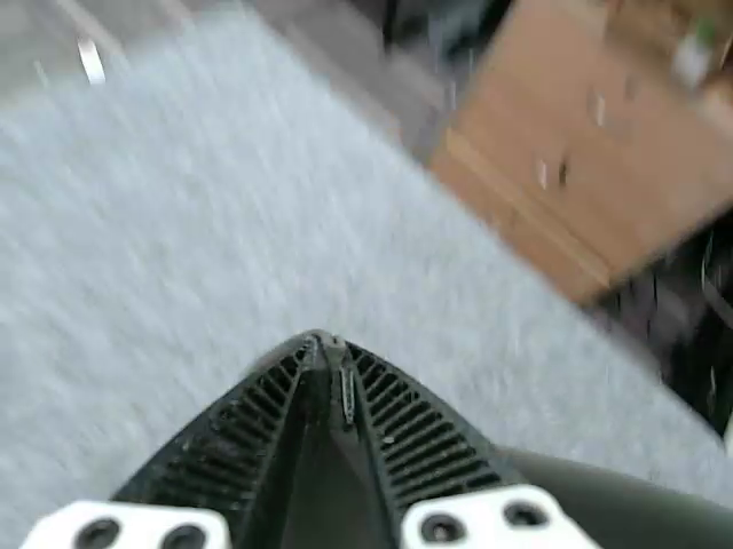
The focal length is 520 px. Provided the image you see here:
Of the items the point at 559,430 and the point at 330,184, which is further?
the point at 330,184

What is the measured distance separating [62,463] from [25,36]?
1356 mm

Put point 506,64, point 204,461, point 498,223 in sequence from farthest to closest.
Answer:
point 498,223, point 506,64, point 204,461

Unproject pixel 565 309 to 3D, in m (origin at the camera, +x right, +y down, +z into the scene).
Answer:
(0.190, 0.037, 0.468)

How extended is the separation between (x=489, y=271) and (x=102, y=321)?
325mm

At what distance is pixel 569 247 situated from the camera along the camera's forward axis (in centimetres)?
110.8

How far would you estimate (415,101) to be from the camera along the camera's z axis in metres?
1.511

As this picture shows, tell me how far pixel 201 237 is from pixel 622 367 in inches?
14.81

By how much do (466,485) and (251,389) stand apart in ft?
0.155

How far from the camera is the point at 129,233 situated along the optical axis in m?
0.432

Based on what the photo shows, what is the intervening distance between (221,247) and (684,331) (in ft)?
4.557

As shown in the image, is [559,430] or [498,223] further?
[498,223]

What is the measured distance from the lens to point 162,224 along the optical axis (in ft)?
1.450

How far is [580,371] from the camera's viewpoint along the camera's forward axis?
439mm

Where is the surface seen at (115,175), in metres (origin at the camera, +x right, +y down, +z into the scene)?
(-0.209, -0.082, 0.459)

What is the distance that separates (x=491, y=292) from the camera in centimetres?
46.5

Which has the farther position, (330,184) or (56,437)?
(330,184)

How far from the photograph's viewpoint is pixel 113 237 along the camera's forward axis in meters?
0.428

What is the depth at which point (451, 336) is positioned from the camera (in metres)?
0.435

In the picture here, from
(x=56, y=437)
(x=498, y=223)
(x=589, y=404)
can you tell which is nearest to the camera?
(x=56, y=437)

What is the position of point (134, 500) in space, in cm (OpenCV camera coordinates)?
(-3.3, 3.5, 7.9)

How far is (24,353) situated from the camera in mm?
368

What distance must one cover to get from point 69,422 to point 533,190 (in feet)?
3.162
